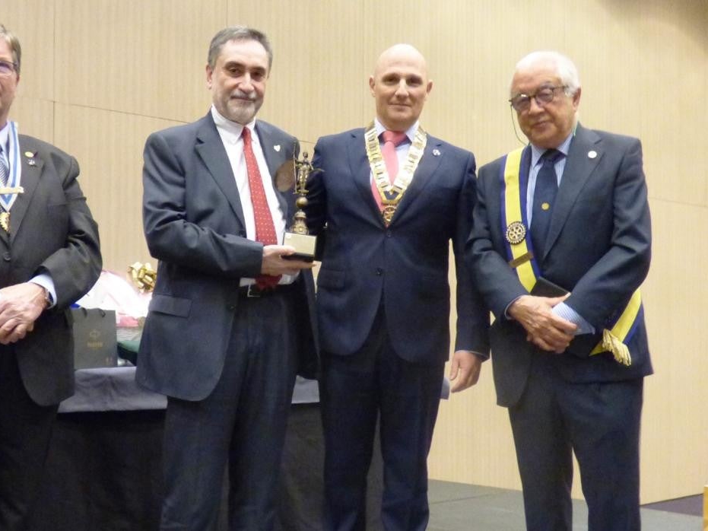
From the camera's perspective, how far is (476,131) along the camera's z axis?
7114mm

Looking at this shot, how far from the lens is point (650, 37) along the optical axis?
8.53 meters

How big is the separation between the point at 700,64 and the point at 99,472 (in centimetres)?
730

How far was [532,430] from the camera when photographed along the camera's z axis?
275 cm

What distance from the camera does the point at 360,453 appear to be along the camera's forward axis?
281 centimetres

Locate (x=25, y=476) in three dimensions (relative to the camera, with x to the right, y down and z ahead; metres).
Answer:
(-0.81, 0.52, 2.50)

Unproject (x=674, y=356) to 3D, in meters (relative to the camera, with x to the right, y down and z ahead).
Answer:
(2.61, 0.74, 8.51)

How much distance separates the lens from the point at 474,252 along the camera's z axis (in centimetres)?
284

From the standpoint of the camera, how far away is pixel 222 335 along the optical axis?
8.55 feet

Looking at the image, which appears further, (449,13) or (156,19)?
(449,13)

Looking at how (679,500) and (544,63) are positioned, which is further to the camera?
(679,500)

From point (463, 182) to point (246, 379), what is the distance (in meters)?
0.86

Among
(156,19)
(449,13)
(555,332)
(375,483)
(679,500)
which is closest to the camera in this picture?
(555,332)

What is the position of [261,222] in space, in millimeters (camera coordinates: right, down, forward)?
(-244, -114, 2732)

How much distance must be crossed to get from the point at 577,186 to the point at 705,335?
6565mm

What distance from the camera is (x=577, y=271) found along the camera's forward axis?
275 centimetres

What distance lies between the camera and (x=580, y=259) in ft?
9.04

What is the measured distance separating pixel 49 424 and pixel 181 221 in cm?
61

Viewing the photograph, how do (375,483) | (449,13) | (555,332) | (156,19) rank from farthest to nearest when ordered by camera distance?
1. (449,13)
2. (156,19)
3. (375,483)
4. (555,332)

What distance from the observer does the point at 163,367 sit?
2.63 metres

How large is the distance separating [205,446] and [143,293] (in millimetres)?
1413

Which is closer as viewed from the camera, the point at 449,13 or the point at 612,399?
the point at 612,399

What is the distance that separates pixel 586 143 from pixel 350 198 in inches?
25.9
